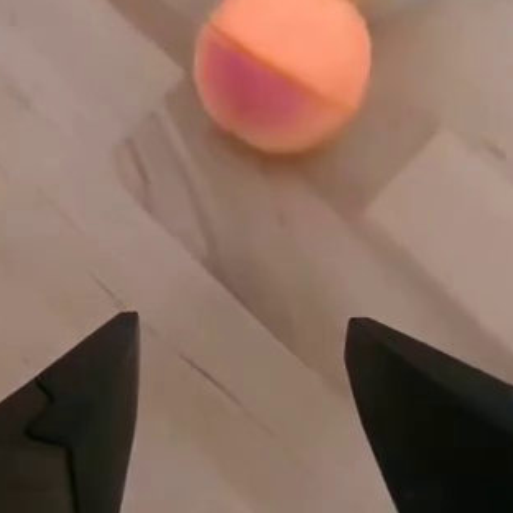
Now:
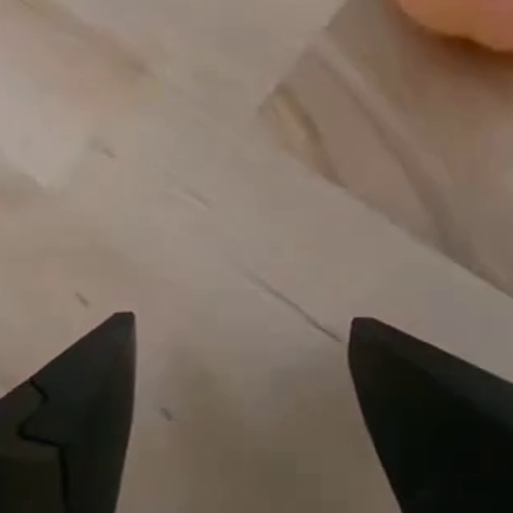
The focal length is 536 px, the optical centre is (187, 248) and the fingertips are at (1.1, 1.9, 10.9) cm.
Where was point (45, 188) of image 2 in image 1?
out of view
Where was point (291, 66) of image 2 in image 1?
[137, 121]
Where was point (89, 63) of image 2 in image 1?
out of view
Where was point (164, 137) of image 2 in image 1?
[39, 162]
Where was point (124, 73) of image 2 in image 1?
[12, 102]
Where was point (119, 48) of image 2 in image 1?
[10, 81]
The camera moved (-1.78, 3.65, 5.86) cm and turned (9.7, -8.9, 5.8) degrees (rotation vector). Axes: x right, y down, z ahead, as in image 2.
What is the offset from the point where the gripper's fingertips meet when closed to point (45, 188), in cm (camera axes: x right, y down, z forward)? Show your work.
Same point in image 1: out of view, so can't triangulate
Estimated depth ~ 14.8 cm
Right of the camera = (x - centre x) * depth / focal length = (45 - 187) * 14.8 / 536 = -3.9 cm
Down from the camera = (y - centre y) * depth / focal length = (188 - 248) * 14.8 / 536 = -1.7 cm
Offset = (right, down, depth) - fingertips = (-3.9, -1.7, 14.8) - (1.1, 1.9, 10.9) = (-5.0, -3.6, 3.9) cm
Between the fingers? no
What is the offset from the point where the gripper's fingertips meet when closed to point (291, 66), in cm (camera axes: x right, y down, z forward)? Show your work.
Same point in image 1: (137, 121)
Lens distortion: small
With the camera's turn undone = (137, 121) rotated by (-9.7, 8.9, -5.8) degrees = (213, 216)
Parallax in y = 216 - 66 = 150 px
Pixels from centre = 216 - 248 = -32 px
Depth = (focal length * move down - pixels from centre * move ahead) / parallax = (536 * 3.65 - (-32) * 5.86) / 150 = (1956.4 - (-187.52)) / 150 = 2143.92 / 150 = 14.3 cm
Right of the camera = (x - centre x) * depth / focal length = (291 - 187) * 14.3 / 536 = 2.8 cm
Down from the camera = (y - centre y) * depth / focal length = (66 - 248) * 14.3 / 536 = -4.9 cm
Offset = (right, down, depth) - fingertips = (2.8, -4.9, 14.3) - (1.1, 1.9, 10.9) = (1.7, -6.8, 3.4) cm
Between the fingers? no
